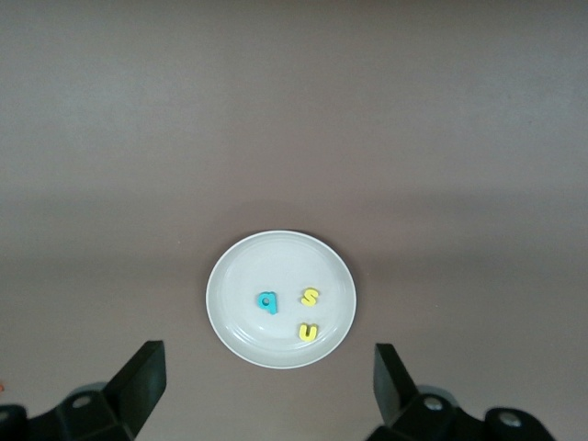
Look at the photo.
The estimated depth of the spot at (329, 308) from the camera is 48.7 centimetres.
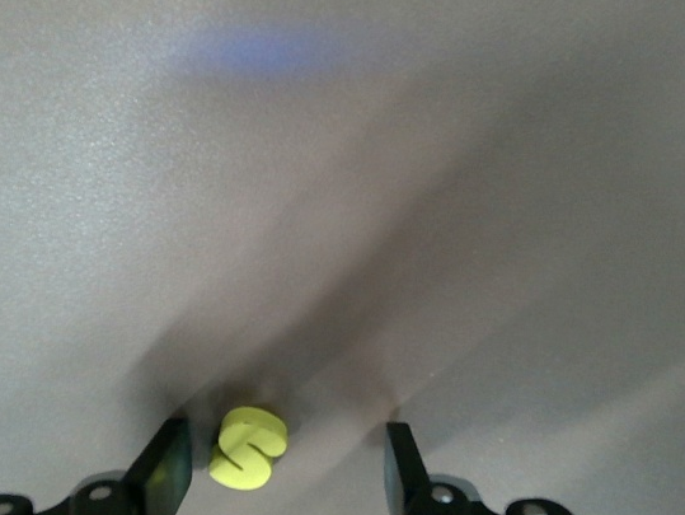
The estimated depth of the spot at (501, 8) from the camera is 12.2 centimetres.
